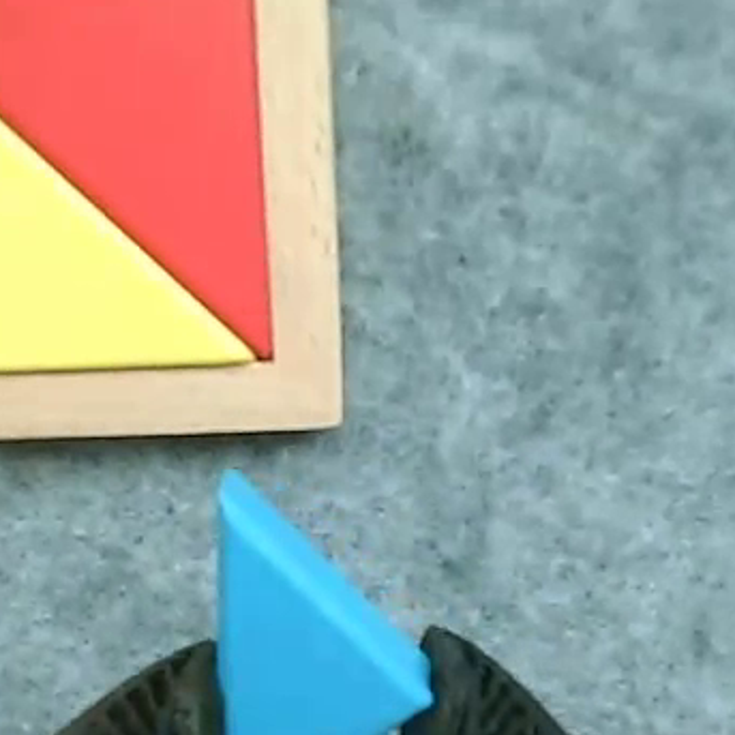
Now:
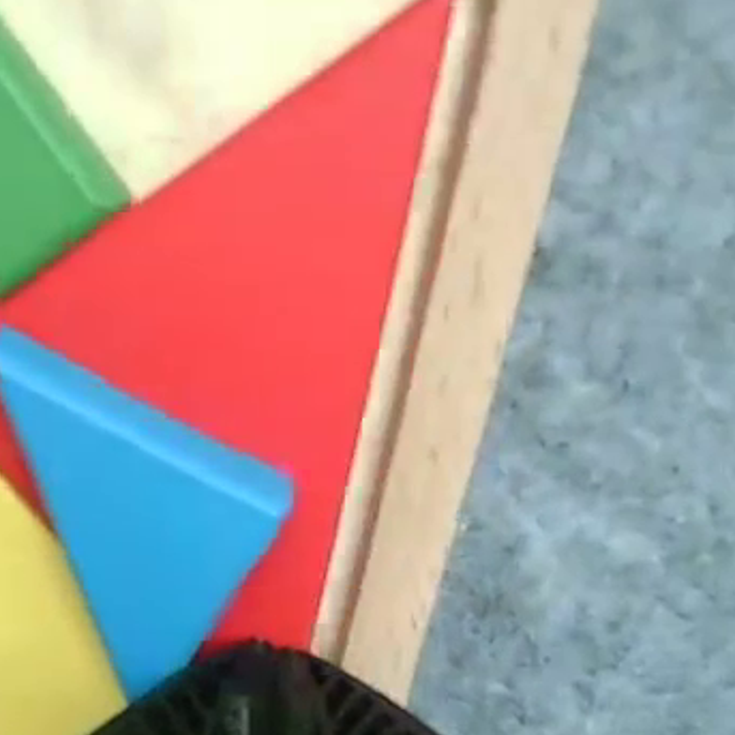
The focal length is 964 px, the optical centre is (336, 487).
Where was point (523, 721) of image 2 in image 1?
[466, 271]
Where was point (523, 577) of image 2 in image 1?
[419, 109]
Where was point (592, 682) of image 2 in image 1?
[516, 209]
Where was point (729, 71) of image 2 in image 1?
out of view
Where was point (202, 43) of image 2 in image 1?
out of view
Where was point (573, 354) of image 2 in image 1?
out of view
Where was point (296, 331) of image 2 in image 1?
out of view
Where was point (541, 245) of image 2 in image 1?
out of view
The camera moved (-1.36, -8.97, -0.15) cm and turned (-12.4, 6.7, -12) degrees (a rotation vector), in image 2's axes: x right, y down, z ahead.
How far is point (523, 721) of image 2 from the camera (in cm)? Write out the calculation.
In image 1: (466, 271)
Lens distortion: small
Corrected for the turn = (466, 271) rotated by (12.4, -6.7, 12) degrees = (425, 65)
Disparity in y = 65 − 721 = -656 px
Pixels from centre = 65 − 487 = -422 px
Depth = (focal length × move down − pixels from centre × move ahead) / disparity = (964 × (-8.97) − (-422) × (-0.15)) / (-656) = (-8647.08 − 63.3) / (-656) = -8710.38 / (-656) = 13.3 cm
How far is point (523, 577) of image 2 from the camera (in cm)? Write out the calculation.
In image 1: (419, 109)
Lens distortion: small
Corrected for the turn = (419, 109) rotated by (12.4, -6.7, 12) degrees = (418, -135)
Disparity in y = -135 − 577 = -712 px
Pixels from centre = -135 − 487 = -622 px
Depth = (focal length × move down − pixels from centre × move ahead) / disparity = (964 × (-8.97) − (-622) × (-0.15)) / (-712) = (-8647.08 − 93.3) / (-712) = -8740.38 / (-712) = 12.3 cm
